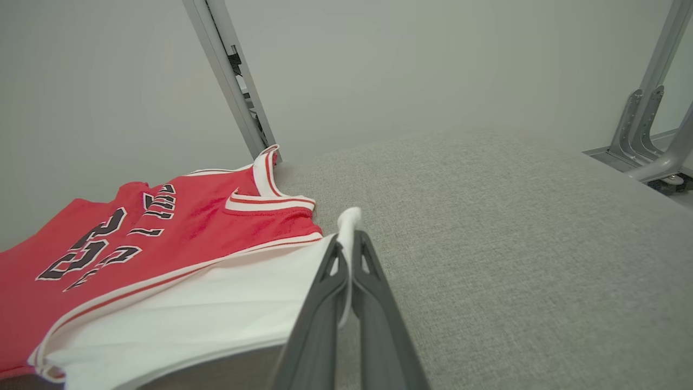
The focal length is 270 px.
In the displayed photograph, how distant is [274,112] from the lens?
0.604 metres

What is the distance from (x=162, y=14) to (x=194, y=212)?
0.454 m

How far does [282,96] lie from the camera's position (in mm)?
587

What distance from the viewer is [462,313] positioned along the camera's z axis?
0.505ft

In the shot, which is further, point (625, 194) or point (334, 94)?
point (334, 94)

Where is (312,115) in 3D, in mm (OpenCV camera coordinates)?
(-81, -232, 617)

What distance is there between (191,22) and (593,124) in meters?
1.013

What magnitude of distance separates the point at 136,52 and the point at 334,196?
0.540m

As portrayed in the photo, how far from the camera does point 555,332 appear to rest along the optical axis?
0.139m

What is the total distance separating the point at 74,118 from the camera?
53.5 centimetres

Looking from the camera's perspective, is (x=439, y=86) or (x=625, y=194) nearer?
(x=625, y=194)

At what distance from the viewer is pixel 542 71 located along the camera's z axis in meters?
0.616

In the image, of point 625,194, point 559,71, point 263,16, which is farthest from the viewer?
point 559,71

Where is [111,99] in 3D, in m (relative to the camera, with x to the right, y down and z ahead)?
(-0.486, -0.239, 0.529)

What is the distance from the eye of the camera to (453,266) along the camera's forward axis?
0.180 m

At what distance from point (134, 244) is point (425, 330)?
26.8cm

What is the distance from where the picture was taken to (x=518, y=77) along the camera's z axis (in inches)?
24.33

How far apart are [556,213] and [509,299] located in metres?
0.101

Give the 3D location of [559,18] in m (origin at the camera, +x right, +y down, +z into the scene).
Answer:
(0.461, -0.428, 0.550)

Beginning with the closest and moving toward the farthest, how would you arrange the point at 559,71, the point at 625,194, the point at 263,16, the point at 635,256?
the point at 635,256
the point at 625,194
the point at 263,16
the point at 559,71

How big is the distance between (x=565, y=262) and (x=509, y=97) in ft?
2.054

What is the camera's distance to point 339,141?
66.0 centimetres

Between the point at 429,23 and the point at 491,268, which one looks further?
the point at 429,23
